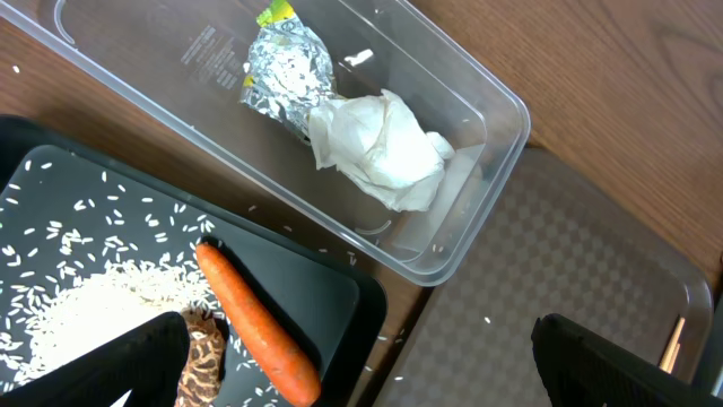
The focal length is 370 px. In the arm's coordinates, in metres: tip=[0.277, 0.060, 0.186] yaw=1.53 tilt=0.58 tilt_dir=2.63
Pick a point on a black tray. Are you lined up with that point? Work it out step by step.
Black tray: at (324, 300)
Where the gripper would land: (289, 260)
Offset right in the picture ~ 0.027 m
Offset up in the picture ~ -0.032 m
Picture right, in the arm's axes = (cos(yaw), sin(yaw)) = (cos(1.53), sin(1.53)) = (0.041, 0.999)
Picture up, in the arm's axes = (-sin(yaw), cos(yaw)) = (-0.999, 0.041)
Move = offset right * picture right + offset up * picture up = 0.027 * (0.041, 0.999) + (-0.032) * (-0.999, 0.041) = (0.033, 0.026) m
New position = tip + move = (0.277, 0.060) + (0.033, 0.026) = (0.310, 0.086) m
Distance to move = sqrt(0.033**2 + 0.026**2) = 0.042 m
Lined up (within 0.02 m)? 0.042 >= 0.02, so no
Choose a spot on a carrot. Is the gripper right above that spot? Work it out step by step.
Carrot: at (285, 363)
Where the gripper would land: (289, 260)
Offset right in the picture ~ -0.005 m
Offset up in the picture ~ -0.068 m
Picture right, in the arm's axes = (cos(yaw), sin(yaw)) = (cos(1.53), sin(1.53)) = (0.041, 0.999)
Picture up, in the arm's axes = (-sin(yaw), cos(yaw)) = (-0.999, 0.041)
Move = offset right * picture right + offset up * picture up = -0.005 * (0.041, 0.999) + (-0.068) * (-0.999, 0.041) = (0.068, -0.008) m
New position = tip + move = (0.277, 0.060) + (0.068, -0.008) = (0.345, 0.052) m
Distance to move = sqrt(0.068**2 + (-0.008)**2) = 0.068 m
Lined up (within 0.02 m)? 0.068 >= 0.02, so no
